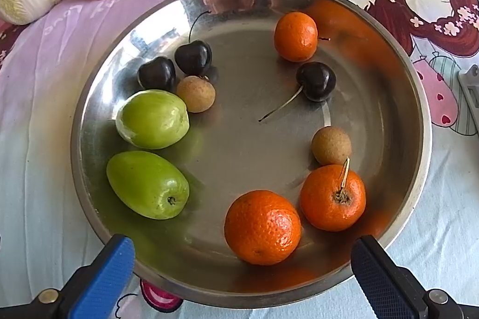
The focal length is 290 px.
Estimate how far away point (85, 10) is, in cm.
26.3
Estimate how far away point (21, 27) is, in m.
0.282
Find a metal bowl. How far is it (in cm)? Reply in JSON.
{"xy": [228, 154], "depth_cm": 18.5}
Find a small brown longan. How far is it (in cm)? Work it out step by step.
Location: (331, 143)
Opposite edges: (310, 146), (350, 144)
Size in the image = sqrt((350 - 310)^2 + (146 - 144)^2) = 40 px
Physical size ≈ 2.4 cm
Depth = focal length * physical size / size in the image = 290 * 2.4 / 40 = 17.4 cm
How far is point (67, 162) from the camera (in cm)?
19.5
